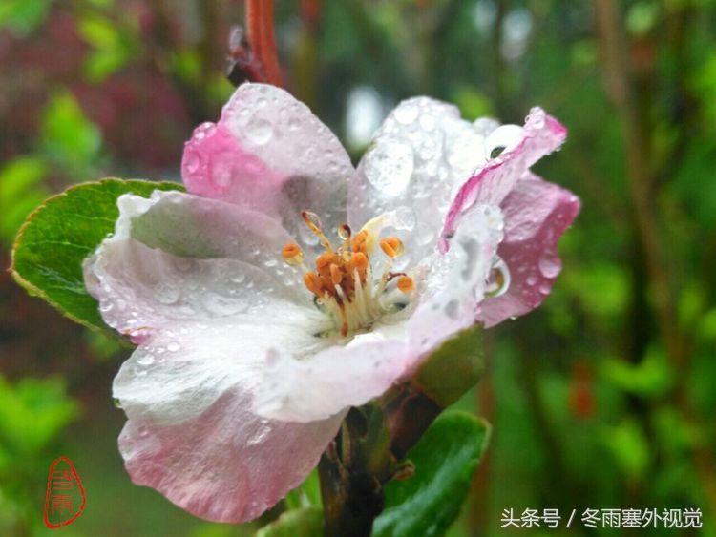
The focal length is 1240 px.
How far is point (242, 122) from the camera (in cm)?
10.4
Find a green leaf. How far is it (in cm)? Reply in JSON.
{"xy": [72, 243], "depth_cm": 10.5}
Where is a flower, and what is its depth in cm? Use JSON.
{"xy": [309, 282], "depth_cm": 11.1}
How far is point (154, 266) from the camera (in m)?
0.104
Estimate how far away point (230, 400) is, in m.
0.096
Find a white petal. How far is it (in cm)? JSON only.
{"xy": [192, 264], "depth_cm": 10.6}
